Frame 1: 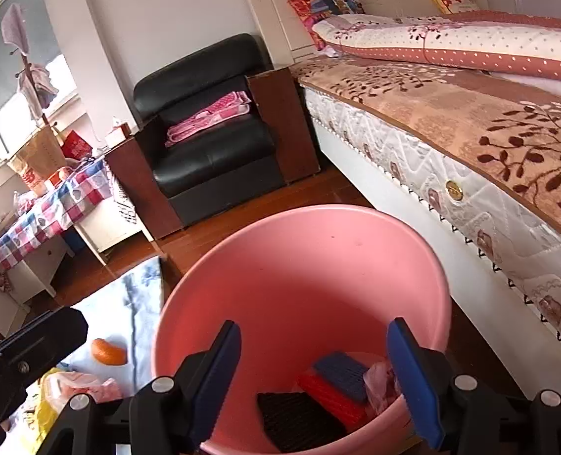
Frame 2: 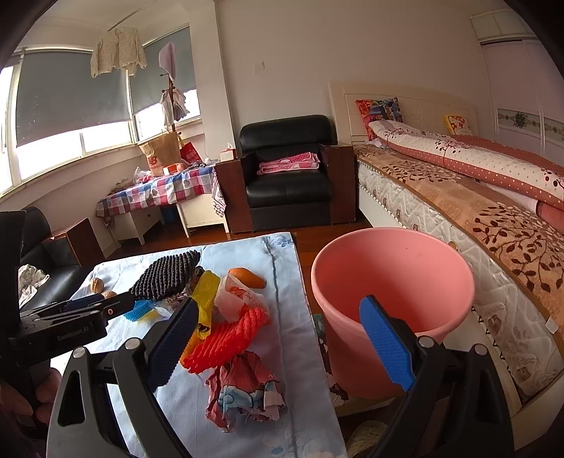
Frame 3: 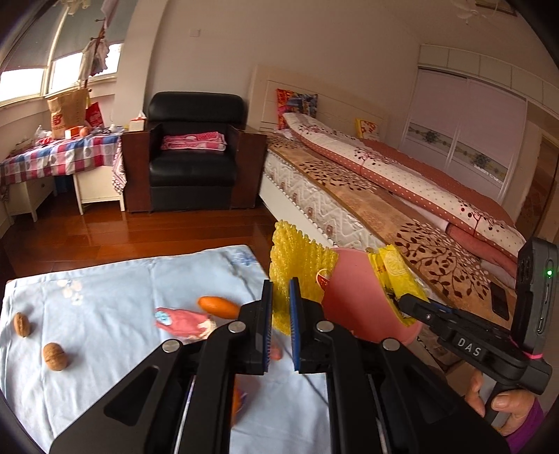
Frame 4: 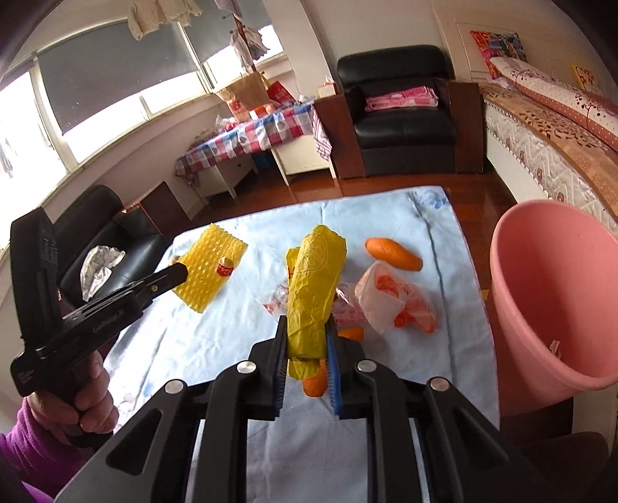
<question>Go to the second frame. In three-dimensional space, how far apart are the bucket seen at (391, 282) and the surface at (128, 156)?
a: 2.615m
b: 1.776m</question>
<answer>a</answer>
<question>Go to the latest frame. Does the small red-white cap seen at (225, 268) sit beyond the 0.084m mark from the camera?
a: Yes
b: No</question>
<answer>a</answer>
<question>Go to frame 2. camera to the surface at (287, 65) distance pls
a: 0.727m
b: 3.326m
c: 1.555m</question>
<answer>c</answer>
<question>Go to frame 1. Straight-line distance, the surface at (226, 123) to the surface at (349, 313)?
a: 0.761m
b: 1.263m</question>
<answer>b</answer>
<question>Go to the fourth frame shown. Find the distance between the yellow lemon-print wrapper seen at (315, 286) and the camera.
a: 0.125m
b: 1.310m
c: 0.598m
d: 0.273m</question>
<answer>a</answer>
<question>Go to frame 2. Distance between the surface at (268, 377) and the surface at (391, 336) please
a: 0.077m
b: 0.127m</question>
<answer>b</answer>
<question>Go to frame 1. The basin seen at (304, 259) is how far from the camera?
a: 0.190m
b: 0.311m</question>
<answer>b</answer>
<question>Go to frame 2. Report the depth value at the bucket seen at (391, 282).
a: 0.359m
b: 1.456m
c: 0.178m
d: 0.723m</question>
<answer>a</answer>
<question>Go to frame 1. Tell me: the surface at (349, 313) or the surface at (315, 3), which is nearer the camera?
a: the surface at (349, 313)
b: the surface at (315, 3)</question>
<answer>a</answer>
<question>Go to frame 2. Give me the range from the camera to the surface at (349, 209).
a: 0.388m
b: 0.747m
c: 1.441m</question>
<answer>c</answer>
